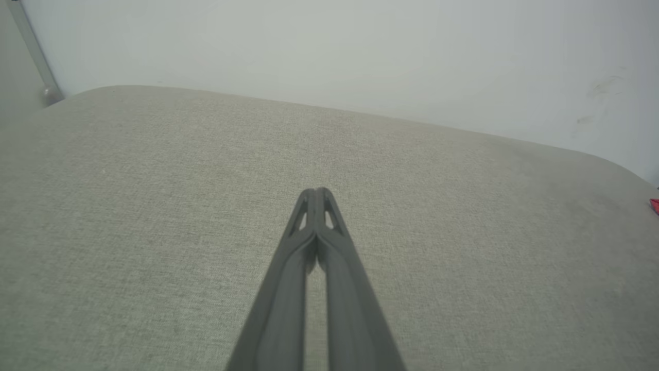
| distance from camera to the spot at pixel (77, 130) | 296 millimetres. |
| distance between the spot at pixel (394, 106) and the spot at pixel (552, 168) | 363 millimetres. |
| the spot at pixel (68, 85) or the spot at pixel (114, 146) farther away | The spot at pixel (68, 85). |
